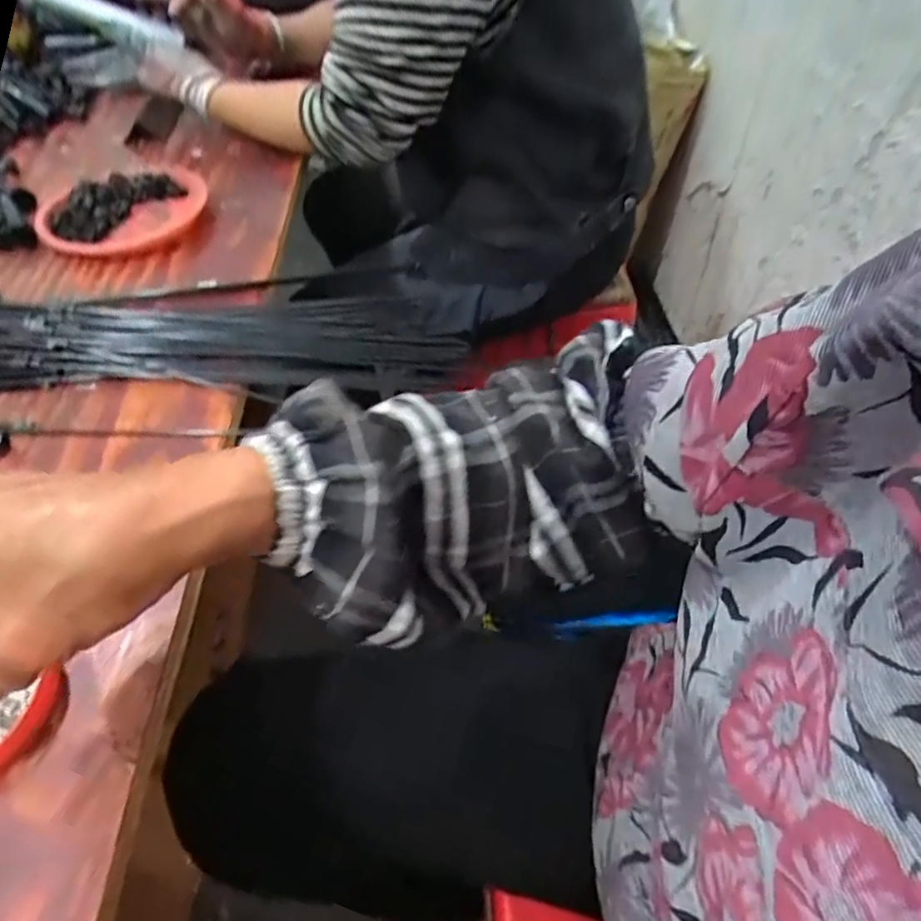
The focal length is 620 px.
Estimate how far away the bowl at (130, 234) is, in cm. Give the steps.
Endpoints: (36, 236), (208, 195)
True size ≈ 17.6 cm
Apparent size = √((208 - 36)² + (236 - 195)²) = 177 px
Depth = focal length × true size / apparent size = 620 × 17.6 / 177 = 61.6 cm
